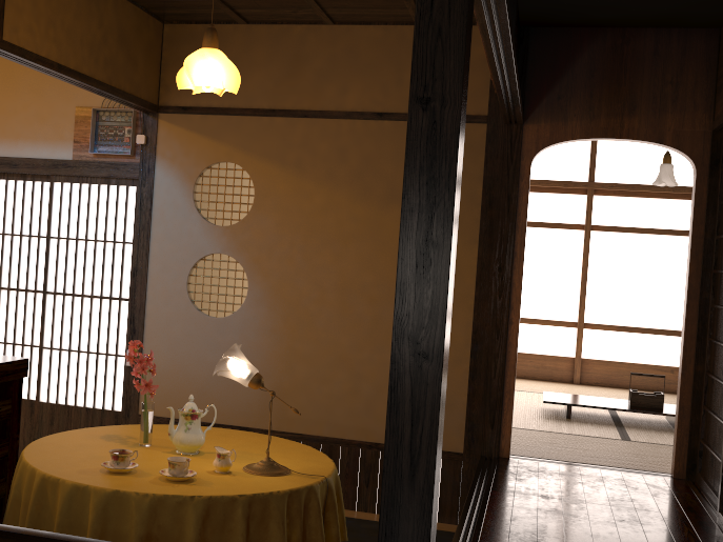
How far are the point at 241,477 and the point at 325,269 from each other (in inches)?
95.1

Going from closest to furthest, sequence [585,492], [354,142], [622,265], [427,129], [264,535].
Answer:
[427,129] < [264,535] < [585,492] < [354,142] < [622,265]

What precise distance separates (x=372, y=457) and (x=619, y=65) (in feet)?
9.10

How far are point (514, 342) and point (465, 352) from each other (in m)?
0.29

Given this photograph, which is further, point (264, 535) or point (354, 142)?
point (354, 142)

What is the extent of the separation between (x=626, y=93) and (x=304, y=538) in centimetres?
334

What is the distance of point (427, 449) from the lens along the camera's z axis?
1.85 metres

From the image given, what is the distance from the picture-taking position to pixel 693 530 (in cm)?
439

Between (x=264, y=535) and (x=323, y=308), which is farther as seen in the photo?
(x=323, y=308)

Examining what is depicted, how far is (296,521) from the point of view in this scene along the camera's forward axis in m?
3.53

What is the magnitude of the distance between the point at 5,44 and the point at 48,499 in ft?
7.16

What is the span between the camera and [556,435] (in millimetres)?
6622

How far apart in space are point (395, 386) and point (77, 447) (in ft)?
8.03

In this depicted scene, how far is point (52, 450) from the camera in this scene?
3794 mm

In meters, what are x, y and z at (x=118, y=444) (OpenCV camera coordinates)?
(-1.06, 0.76, 4.02)

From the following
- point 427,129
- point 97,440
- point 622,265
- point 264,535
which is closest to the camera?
point 427,129

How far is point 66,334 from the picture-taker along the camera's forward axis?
8.10 metres

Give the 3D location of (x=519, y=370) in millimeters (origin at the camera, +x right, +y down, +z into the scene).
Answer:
(1632, 1038, 9827)

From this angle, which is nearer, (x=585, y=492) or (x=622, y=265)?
(x=585, y=492)

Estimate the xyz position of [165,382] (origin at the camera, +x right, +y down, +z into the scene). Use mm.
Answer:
(-1291, 736, 6087)

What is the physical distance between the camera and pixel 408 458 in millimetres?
1860

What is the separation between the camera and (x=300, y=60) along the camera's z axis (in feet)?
19.4

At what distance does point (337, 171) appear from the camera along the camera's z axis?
5870 millimetres
